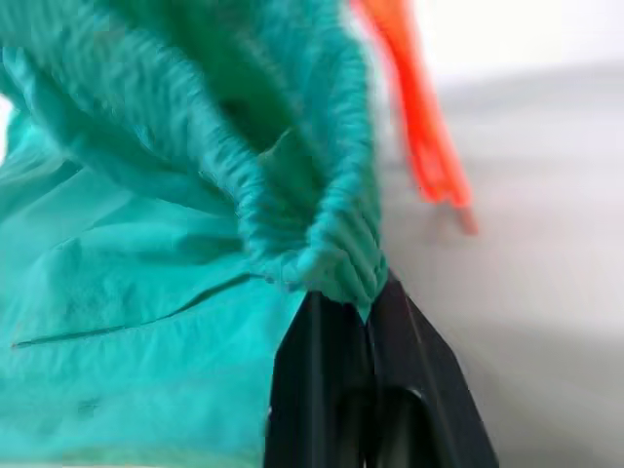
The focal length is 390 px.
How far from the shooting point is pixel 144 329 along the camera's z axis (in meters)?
0.123

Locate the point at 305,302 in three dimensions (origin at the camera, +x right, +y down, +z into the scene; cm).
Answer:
(-0.1, 1.2, 6.9)

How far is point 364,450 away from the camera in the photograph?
0.063 metres

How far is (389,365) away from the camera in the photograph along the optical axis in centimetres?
6.3

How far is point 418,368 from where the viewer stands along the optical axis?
0.062 metres

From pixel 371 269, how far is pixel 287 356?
22 millimetres

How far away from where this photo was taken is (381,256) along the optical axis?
0.241ft

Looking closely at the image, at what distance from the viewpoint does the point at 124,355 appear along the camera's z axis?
0.122 meters

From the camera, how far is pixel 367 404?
63 millimetres

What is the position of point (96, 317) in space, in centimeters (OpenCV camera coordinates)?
(-7.2, 2.8, 12.9)

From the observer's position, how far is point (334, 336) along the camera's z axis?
0.219ft

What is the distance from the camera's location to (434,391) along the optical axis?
5.9cm

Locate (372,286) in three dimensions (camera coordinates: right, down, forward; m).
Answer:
(0.012, 0.010, 0.072)
